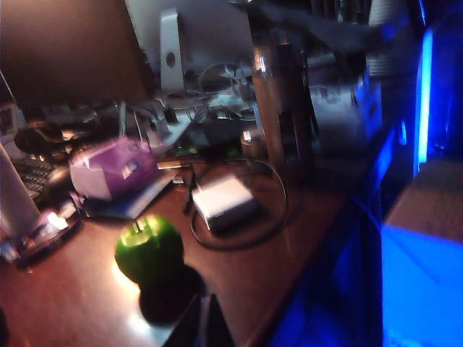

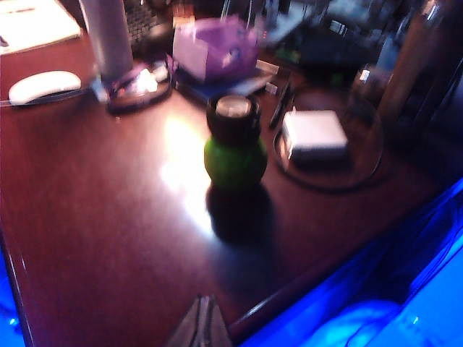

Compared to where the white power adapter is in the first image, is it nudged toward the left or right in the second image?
right

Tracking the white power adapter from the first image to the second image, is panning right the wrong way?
no

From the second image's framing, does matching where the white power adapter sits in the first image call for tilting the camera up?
yes

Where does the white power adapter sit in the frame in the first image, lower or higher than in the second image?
lower

